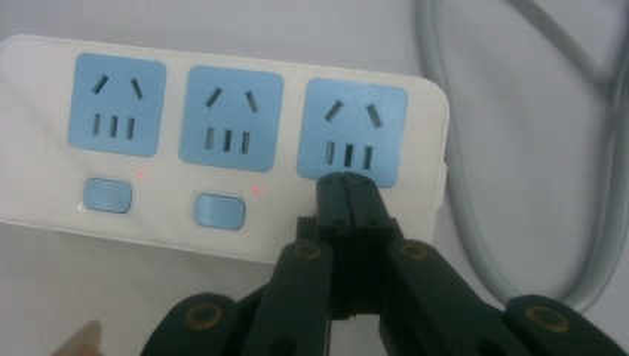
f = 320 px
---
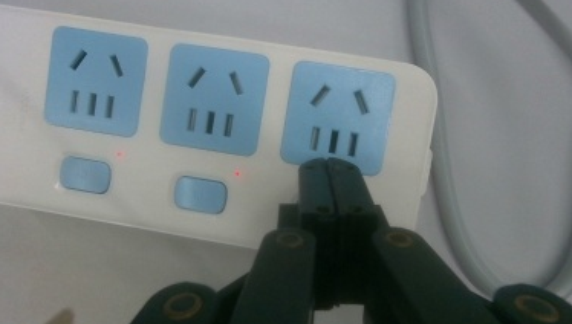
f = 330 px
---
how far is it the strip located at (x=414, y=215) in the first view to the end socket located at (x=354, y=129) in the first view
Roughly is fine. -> Approx. 4 centimeters
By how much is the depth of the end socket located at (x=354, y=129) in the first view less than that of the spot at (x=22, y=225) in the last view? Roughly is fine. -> 4 centimeters
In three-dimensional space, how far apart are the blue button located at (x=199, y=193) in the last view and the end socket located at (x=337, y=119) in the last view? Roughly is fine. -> Approx. 5 centimeters
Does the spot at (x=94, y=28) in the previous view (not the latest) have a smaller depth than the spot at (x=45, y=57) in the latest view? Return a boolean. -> False
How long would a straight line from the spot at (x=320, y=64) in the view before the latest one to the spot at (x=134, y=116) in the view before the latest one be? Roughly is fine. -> Approx. 8 centimeters
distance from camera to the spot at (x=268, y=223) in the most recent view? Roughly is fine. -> Approx. 11 centimeters
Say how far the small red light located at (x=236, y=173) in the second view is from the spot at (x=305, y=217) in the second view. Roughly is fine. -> Approx. 4 centimeters
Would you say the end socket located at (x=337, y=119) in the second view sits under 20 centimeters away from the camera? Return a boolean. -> True
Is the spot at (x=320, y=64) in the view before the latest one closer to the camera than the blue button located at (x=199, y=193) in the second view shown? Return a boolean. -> False
